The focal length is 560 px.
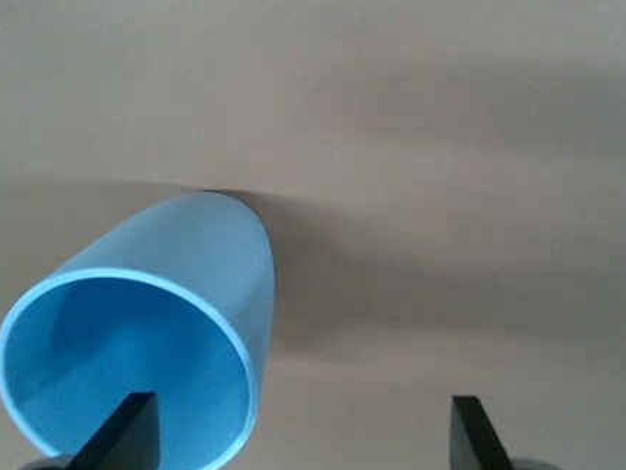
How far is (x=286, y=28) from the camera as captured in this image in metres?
0.225

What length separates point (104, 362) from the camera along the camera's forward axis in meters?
0.214

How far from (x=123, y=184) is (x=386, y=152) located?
11.9cm

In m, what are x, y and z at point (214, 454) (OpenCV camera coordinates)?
(-0.031, 0.070, 0.184)

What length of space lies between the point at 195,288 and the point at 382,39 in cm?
13.0

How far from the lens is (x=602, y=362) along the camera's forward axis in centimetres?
27.5

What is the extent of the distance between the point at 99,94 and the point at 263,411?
17.7 centimetres

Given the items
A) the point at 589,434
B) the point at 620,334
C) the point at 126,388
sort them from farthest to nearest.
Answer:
the point at 589,434, the point at 620,334, the point at 126,388

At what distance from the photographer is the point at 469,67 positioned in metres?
0.225

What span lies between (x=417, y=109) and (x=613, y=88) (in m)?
0.083

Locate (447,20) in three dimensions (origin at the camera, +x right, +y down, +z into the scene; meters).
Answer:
(0.054, -0.086, 0.218)

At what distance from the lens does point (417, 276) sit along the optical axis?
26.4cm

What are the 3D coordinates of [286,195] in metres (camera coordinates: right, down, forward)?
(-0.011, -0.018, 0.253)

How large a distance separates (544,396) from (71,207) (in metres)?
0.251

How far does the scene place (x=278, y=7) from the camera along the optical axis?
22.2 cm

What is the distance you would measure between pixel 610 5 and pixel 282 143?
14.5cm

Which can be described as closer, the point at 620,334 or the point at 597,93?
the point at 597,93

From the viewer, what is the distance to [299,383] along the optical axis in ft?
0.961

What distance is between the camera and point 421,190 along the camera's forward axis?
0.810ft

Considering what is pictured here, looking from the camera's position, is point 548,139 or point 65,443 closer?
point 65,443

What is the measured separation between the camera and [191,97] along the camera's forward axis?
239 mm

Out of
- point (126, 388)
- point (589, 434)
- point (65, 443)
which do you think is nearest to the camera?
point (65, 443)

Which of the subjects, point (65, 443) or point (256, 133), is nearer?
point (65, 443)
